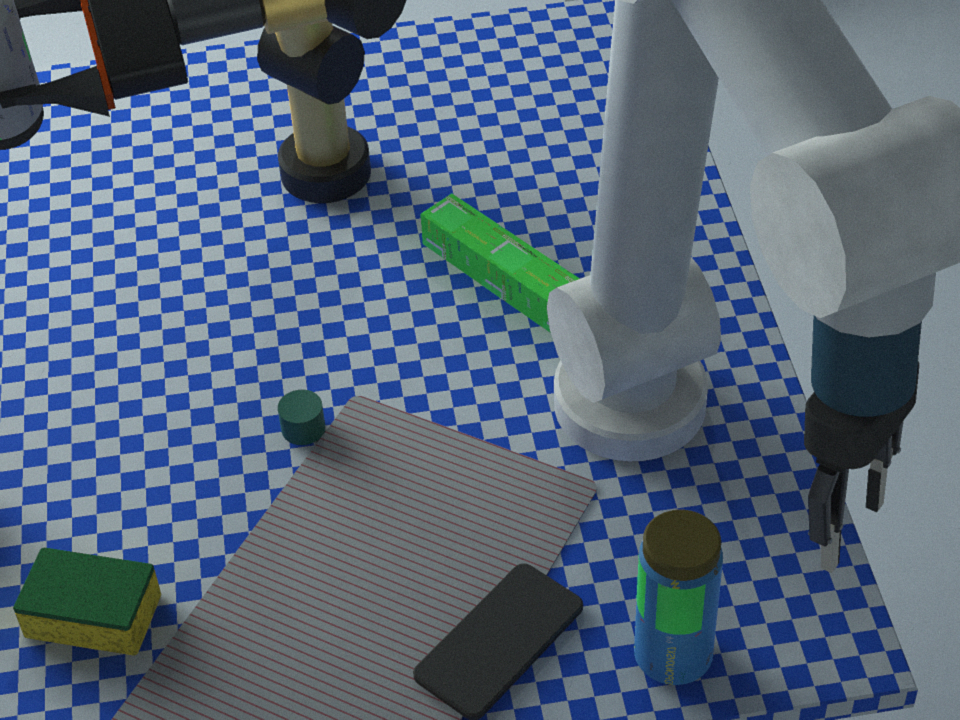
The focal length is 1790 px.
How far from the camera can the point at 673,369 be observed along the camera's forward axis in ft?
4.923

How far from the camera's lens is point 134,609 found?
140.6cm

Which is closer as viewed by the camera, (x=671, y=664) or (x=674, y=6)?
(x=674, y=6)

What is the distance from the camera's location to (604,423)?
1530 mm

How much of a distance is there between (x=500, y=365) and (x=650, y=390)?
6.59 inches

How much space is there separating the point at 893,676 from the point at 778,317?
160.2 centimetres

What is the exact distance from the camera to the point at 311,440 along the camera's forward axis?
1.567 metres

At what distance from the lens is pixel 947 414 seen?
2.793 m

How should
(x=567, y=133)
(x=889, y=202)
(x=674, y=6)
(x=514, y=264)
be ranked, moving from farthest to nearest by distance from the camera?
(x=567, y=133), (x=514, y=264), (x=674, y=6), (x=889, y=202)

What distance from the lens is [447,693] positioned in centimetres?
138.0

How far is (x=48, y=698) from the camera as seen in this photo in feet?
4.597

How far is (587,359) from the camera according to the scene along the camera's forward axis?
1.482 meters

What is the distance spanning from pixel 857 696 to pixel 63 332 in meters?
0.795

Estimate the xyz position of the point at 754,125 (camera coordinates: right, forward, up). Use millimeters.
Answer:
(168, 1096, 143)

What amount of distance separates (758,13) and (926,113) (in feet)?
0.393

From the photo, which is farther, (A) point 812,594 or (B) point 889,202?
(A) point 812,594

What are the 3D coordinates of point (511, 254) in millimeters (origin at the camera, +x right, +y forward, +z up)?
(29, 1669, 98)
